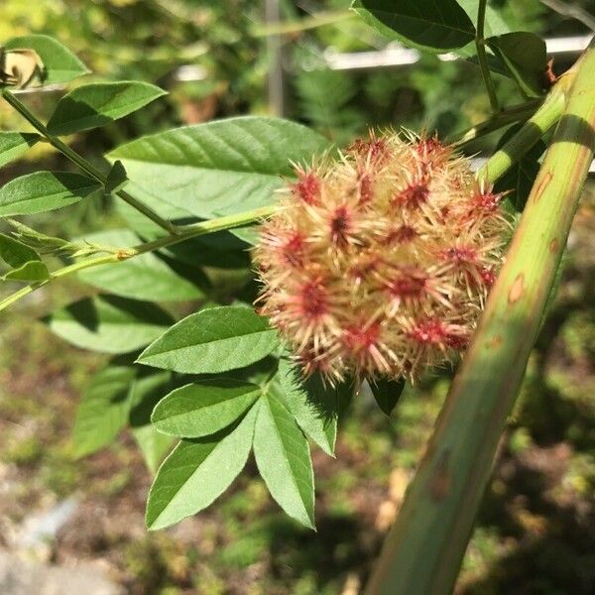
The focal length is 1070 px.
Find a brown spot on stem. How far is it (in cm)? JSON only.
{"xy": [441, 478], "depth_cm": 9.9}
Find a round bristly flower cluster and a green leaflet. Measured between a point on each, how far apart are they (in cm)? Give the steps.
Round bristly flower cluster: pixel (380, 258), depth ≈ 12.8 cm
Green leaflet: pixel (218, 164), depth ≈ 17.2 cm
Offset across the image ≈ 2.8 cm
Depth offset = 17.2 - 12.8 = 4.4 cm
Total distance = sqrt(offset across the image^2 + depth offset^2) = sqrt(2.8^2 + 4.4^2) = 5.2 cm
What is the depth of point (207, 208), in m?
0.17
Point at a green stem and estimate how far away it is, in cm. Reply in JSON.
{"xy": [529, 132], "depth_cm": 14.4}
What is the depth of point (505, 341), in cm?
10.8
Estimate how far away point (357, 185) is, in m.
0.13
